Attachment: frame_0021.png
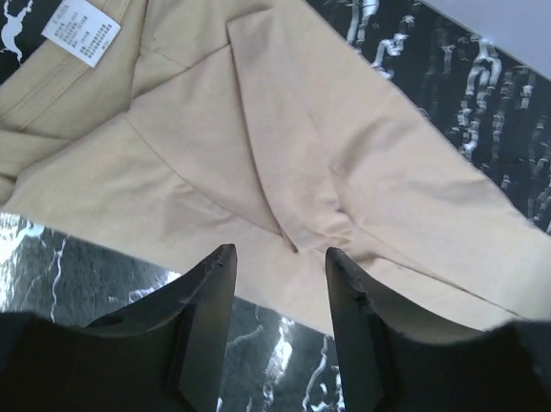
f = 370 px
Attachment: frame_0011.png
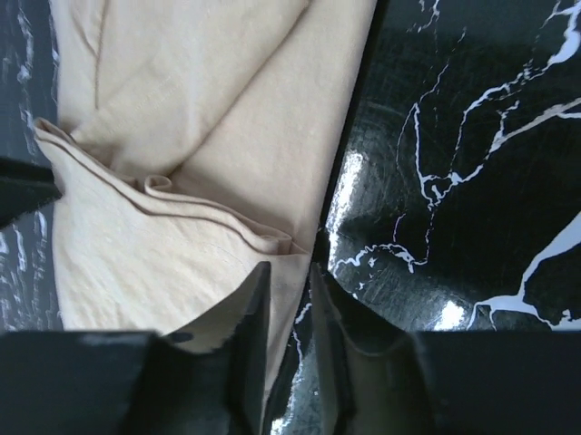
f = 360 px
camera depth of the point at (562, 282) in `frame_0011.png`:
12.4 centimetres
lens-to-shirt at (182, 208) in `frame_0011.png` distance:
18.6 centimetres
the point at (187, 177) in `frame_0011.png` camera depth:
20.4 centimetres
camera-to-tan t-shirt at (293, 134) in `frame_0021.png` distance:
29.7 centimetres
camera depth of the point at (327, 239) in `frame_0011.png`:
17.3 centimetres
